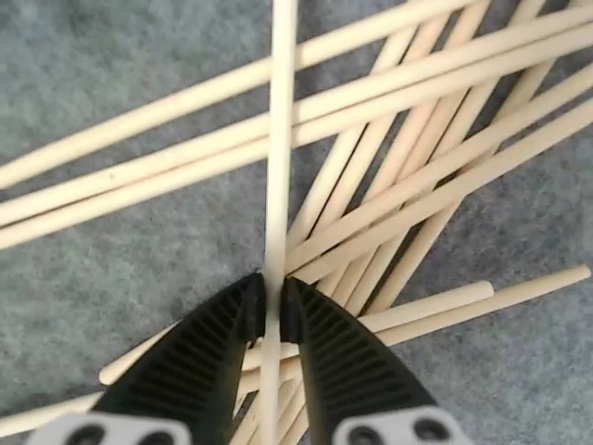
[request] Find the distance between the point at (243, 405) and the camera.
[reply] It's about 6.1 in away.
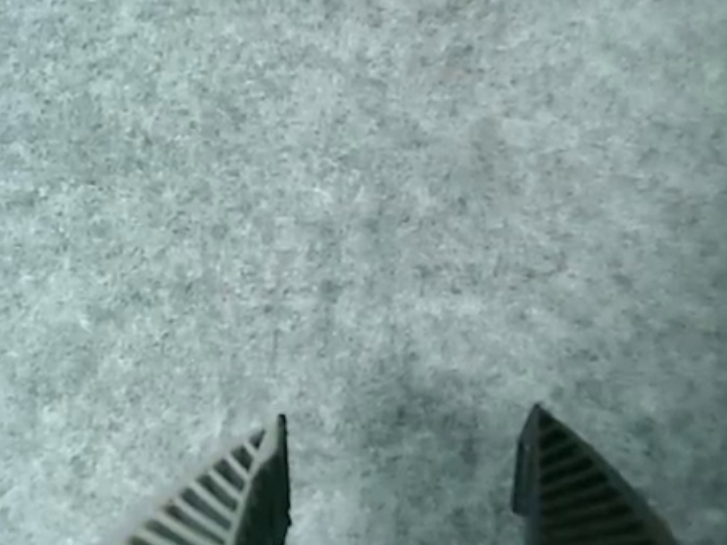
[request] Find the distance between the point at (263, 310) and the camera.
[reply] It's about 7.1 in away.
